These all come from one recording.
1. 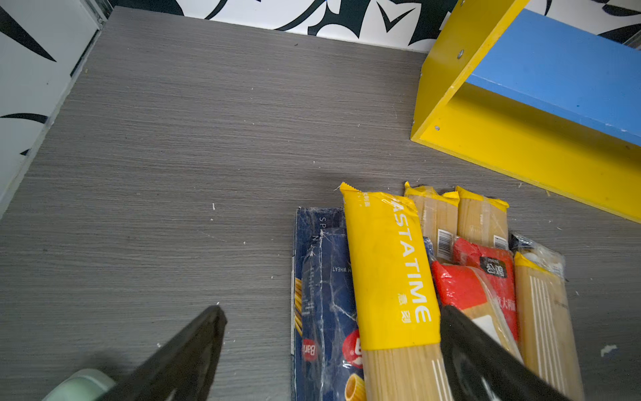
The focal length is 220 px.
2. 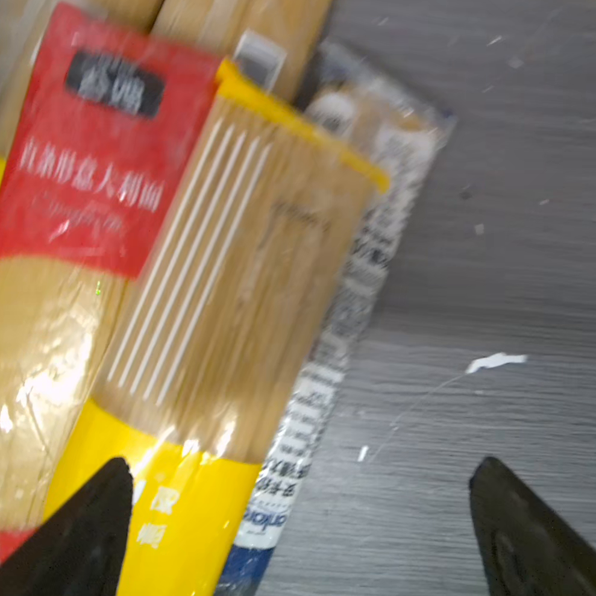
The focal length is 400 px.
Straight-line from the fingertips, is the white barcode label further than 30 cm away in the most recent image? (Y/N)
N.

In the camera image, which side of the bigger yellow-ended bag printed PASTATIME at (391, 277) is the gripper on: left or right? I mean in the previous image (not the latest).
Left.

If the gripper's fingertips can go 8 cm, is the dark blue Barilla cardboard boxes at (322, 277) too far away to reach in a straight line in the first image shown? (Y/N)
Y.

